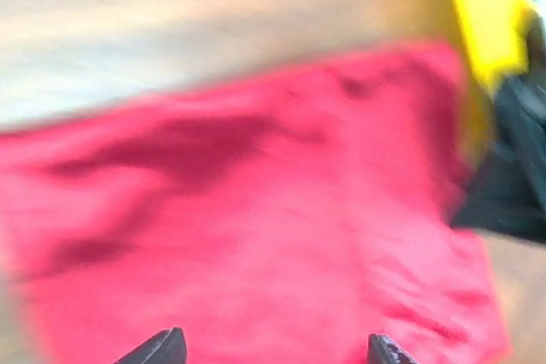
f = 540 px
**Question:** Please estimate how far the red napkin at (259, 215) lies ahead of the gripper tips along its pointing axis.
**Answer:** roughly 13.4 centimeters

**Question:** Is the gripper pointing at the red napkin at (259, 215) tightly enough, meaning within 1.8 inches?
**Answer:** no

